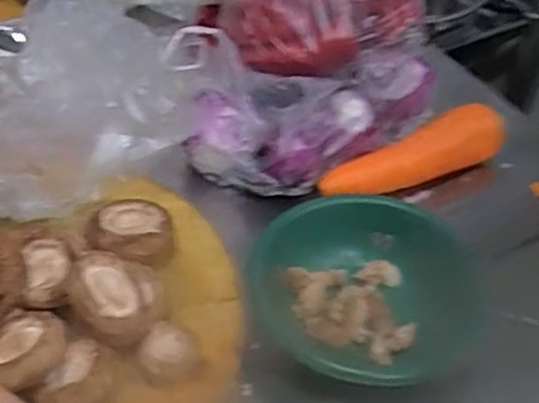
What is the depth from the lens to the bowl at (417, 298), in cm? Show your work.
Edge pixels: (249, 289), (482, 291)
Real size parallel to the image plane: about 21.0 cm
Size in the image = sqrt((482 - 249)^2 + (291 - 289)^2) = 233 px
Focal length: about 690 px
Distance from the camera = focal length * real size / size in the image = 690 * 21.0 / 233 = 62.2 cm
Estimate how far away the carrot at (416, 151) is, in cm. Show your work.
Edge pixels: (317, 187), (504, 122)
Real size parallel to the image plane: about 21.0 cm
Size in the image = sqrt((504 - 317)^2 + (187 - 122)^2) = 198 px
Distance from the camera = focal length * real size / size in the image = 690 * 21.0 / 198 = 73.2 cm
